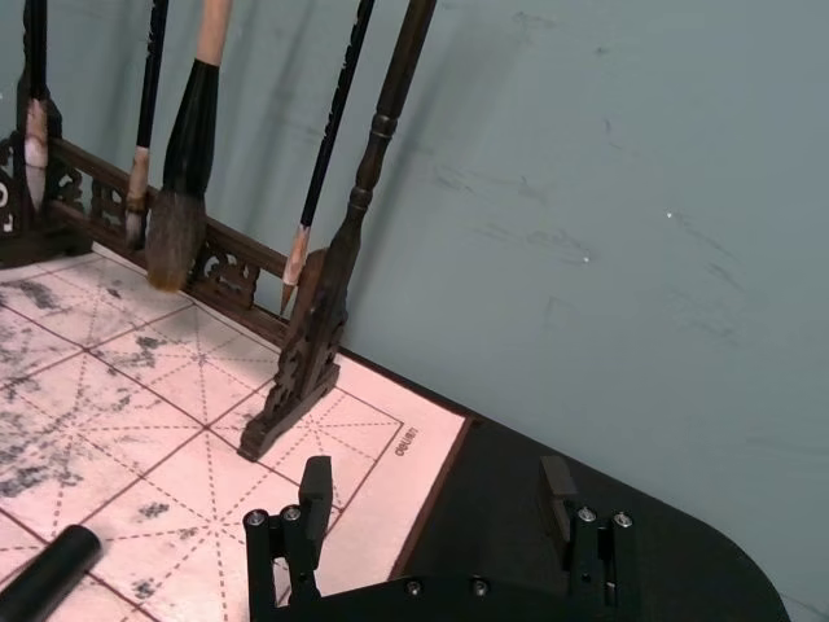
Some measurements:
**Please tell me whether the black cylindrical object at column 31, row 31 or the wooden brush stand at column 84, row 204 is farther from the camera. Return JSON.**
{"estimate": "wooden brush stand"}

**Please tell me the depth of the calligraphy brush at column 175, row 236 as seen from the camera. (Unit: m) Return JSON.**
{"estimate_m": 0.297}

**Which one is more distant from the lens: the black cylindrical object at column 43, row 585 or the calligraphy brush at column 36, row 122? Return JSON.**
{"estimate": "calligraphy brush"}

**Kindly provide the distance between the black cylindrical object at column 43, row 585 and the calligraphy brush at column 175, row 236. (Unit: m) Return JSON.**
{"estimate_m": 0.181}

